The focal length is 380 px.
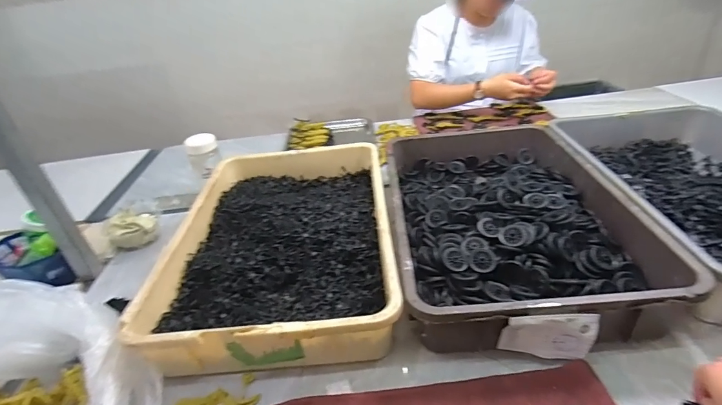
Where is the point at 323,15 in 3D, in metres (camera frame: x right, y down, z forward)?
(-0.195, -0.963, 1.965)

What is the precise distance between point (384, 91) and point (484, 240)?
1823 mm

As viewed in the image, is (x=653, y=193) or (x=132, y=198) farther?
(x=132, y=198)

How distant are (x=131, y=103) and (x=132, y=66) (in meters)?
0.167

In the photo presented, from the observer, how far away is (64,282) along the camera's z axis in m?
0.714

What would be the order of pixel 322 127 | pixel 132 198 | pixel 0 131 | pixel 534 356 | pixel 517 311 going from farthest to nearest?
1. pixel 322 127
2. pixel 132 198
3. pixel 0 131
4. pixel 534 356
5. pixel 517 311

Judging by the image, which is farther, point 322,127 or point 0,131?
point 322,127

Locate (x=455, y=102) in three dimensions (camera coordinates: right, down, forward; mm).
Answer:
(273, -288, 1101)

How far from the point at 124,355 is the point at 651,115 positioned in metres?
1.076

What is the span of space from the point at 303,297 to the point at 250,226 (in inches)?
6.95

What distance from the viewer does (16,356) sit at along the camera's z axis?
18.94 inches

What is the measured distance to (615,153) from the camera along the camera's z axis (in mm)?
854

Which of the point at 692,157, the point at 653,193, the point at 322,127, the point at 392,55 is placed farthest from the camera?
the point at 392,55

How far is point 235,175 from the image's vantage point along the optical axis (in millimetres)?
868

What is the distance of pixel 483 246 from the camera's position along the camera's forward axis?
0.566m

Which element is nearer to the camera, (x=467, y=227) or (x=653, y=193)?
(x=467, y=227)

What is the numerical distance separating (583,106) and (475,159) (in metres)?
0.542

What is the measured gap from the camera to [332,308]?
0.570m

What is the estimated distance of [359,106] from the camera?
7.571ft

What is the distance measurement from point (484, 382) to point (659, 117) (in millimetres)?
757

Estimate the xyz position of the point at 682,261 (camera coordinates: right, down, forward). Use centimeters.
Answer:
(39.9, 7.3, 47.4)

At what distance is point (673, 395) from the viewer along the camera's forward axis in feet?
1.414

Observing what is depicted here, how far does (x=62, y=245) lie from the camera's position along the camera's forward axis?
2.182 feet
